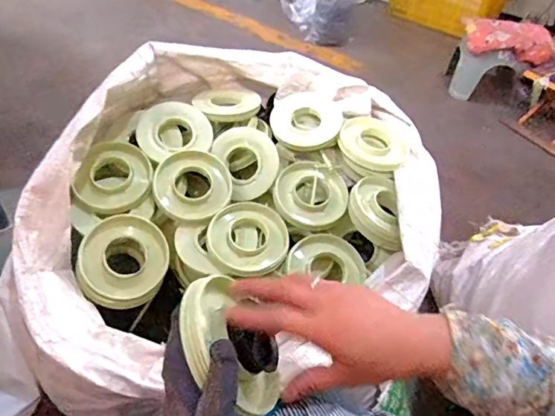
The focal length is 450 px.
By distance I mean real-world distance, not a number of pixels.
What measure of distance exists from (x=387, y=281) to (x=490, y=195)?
190.7cm

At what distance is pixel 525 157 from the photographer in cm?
202.8

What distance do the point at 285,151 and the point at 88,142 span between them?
0.340 m

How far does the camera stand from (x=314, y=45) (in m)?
2.382

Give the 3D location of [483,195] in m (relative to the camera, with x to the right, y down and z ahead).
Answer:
(1.061, -0.067, 2.339)

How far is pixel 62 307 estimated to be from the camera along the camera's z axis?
62.9 centimetres

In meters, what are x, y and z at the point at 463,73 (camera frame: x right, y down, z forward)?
(0.905, -0.652, 2.203)

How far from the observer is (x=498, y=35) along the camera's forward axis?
2.025 m

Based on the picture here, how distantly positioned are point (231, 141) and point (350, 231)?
0.265 m

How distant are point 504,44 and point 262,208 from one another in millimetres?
1800

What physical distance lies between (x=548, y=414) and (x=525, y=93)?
2.021m

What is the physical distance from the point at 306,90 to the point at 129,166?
1.218 feet

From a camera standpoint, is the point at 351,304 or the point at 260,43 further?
the point at 260,43

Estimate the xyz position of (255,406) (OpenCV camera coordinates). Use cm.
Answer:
(-2.0, 18.2, 41.6)

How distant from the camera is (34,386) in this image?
24.16 inches

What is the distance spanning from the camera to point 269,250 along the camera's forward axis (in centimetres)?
75.3

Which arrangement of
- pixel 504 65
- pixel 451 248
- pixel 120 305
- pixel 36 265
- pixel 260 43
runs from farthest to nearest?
pixel 260 43 → pixel 504 65 → pixel 451 248 → pixel 120 305 → pixel 36 265

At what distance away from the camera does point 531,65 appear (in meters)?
2.003

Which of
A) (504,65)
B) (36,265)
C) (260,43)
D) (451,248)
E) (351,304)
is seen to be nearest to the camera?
(351,304)

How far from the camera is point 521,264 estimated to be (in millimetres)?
868

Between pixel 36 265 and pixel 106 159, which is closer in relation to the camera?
pixel 36 265

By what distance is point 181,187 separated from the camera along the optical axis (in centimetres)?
76.4
